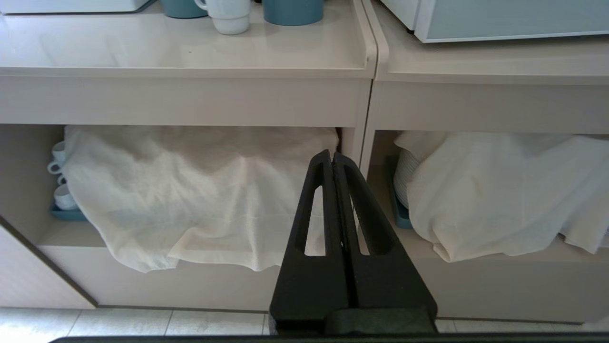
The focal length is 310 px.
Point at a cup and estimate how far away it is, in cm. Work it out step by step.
Pixel: (64, 199)
Edges: (57, 187), (69, 210)
Size in pixels = sqrt((69 - 57)^2 + (210 - 187)^2) = 26 px
Physical size: about 7.0 cm
Distance from the camera = focal length * physical size / size in pixels = 310 * 7.0 / 26 = 83.5 cm
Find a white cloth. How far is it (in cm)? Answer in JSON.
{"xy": [184, 191], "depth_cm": 76.4}
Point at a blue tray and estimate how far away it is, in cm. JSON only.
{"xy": [400, 211], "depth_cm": 84.5}
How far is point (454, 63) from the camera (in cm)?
45.5
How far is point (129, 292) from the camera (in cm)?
98.7
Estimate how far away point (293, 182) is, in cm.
74.9
